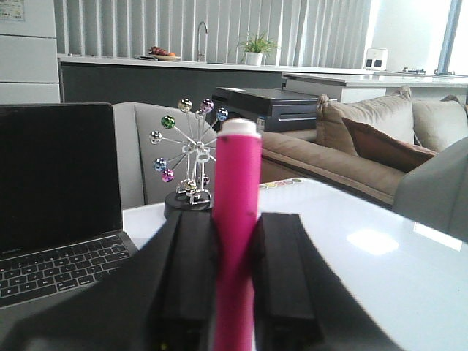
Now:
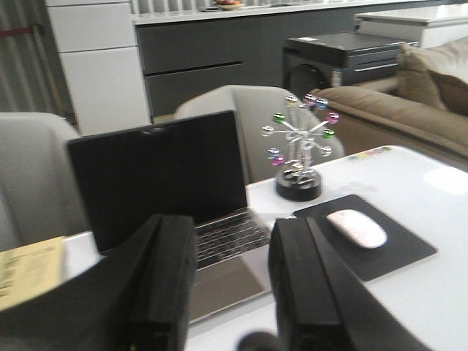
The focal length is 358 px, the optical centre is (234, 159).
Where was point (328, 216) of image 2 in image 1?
hidden
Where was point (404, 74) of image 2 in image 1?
[323, 124]
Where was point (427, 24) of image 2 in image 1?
[346, 84]
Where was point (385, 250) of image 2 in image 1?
hidden
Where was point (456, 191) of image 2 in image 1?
[364, 221]
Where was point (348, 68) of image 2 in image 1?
[272, 116]
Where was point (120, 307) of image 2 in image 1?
on the gripper
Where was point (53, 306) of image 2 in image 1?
on the gripper
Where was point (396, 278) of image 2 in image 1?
hidden
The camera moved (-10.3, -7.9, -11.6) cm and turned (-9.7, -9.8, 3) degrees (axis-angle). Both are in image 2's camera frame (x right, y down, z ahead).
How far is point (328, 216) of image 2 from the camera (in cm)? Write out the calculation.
Same point in image 1: hidden, so can't triangulate
Estimated depth ~ 67.9 cm
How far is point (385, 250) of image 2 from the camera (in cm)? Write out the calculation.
Same point in image 1: hidden, so can't triangulate
Estimated depth ~ 61.0 cm
